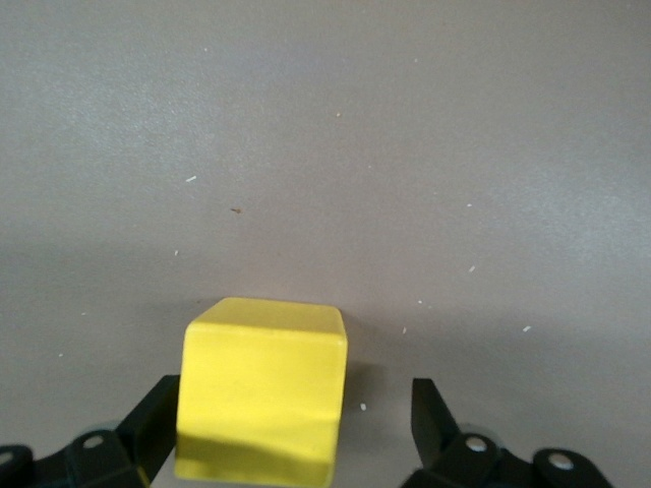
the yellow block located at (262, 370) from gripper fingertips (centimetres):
5.1
